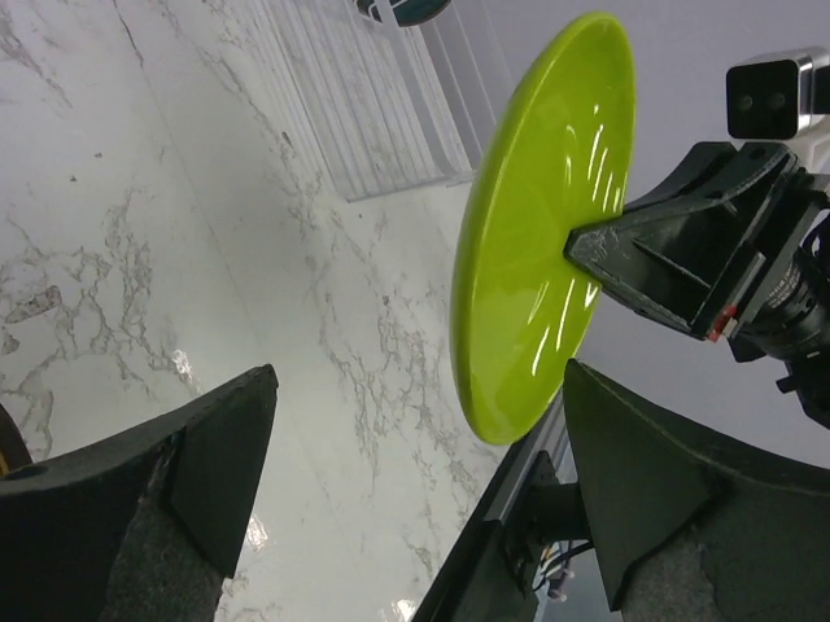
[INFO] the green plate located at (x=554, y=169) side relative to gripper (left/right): Right.
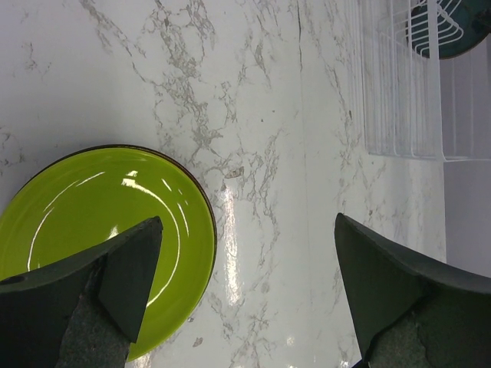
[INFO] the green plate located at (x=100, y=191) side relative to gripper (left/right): Left.
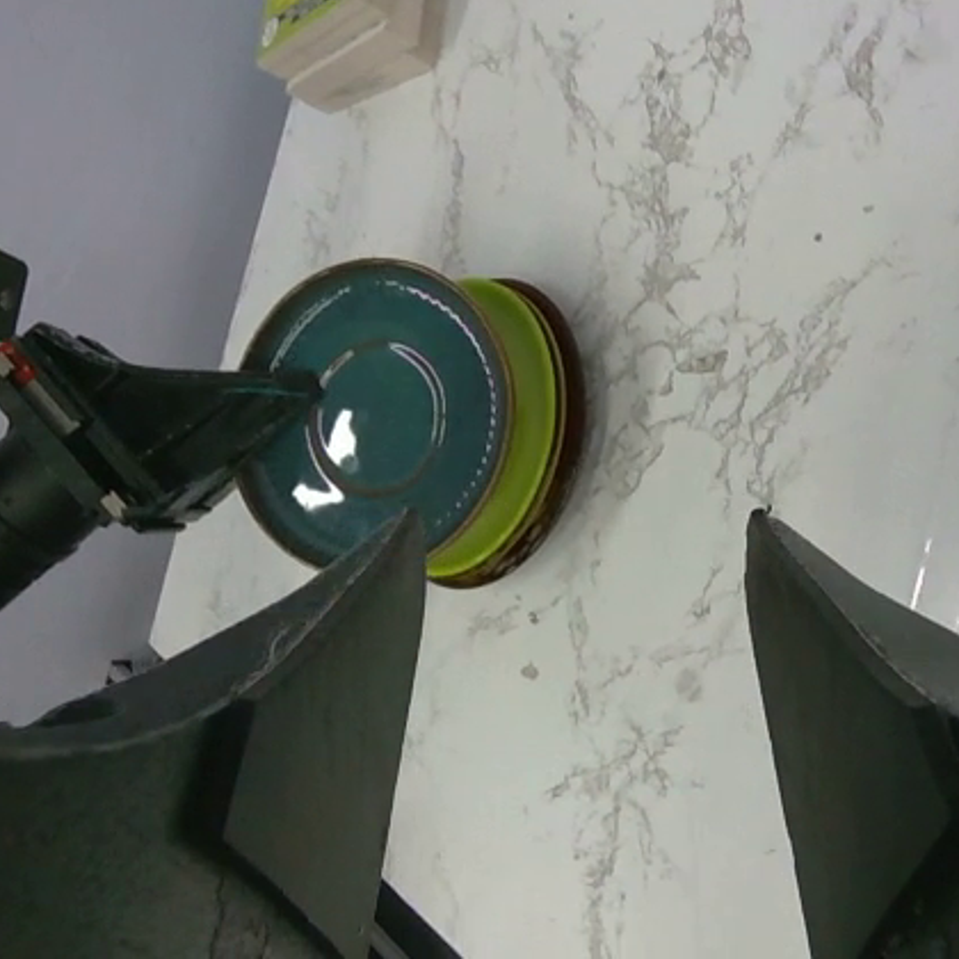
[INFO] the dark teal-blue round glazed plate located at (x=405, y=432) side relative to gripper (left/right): Left.
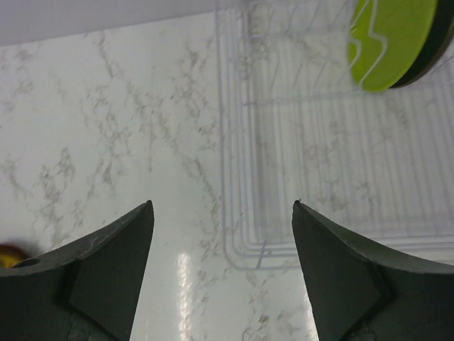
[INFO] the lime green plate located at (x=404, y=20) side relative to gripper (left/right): Right.
